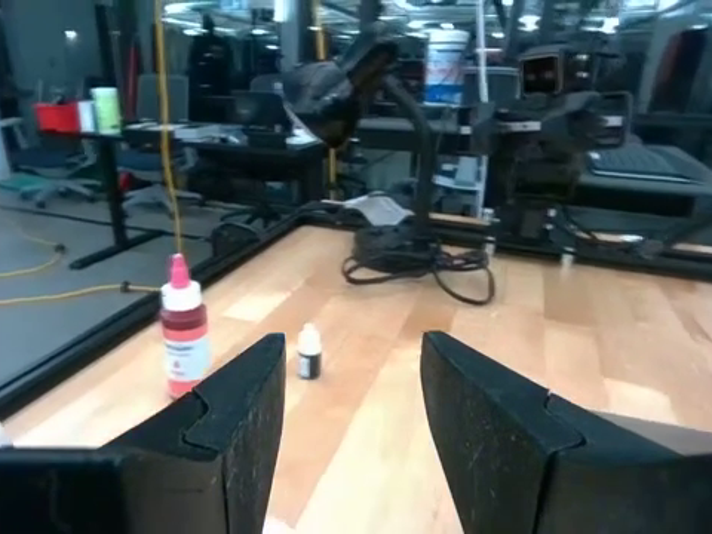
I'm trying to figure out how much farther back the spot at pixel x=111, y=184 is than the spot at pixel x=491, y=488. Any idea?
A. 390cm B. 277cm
B
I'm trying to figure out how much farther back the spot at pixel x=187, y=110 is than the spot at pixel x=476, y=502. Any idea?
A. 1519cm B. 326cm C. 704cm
B
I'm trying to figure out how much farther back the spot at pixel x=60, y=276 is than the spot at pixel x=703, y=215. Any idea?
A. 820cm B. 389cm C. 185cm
C
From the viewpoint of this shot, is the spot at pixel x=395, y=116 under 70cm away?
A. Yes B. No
B
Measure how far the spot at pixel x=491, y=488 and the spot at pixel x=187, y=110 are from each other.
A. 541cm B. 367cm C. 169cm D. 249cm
B
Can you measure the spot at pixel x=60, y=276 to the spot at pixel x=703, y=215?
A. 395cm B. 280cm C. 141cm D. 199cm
B
